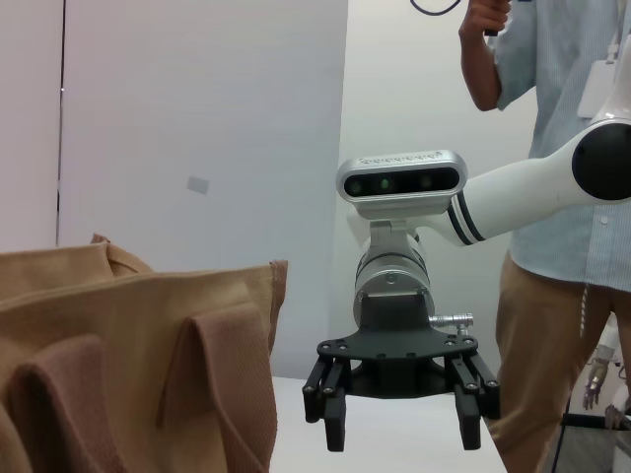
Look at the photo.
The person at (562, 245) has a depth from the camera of 94.6 centimeters.
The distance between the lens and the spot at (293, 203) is 88.5 centimeters.
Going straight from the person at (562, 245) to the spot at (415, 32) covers 114.4 centimeters.
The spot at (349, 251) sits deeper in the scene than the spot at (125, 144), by 98.5 centimeters.
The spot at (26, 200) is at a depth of 81.7 centimeters.
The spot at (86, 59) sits 88.7 centimeters from the camera.
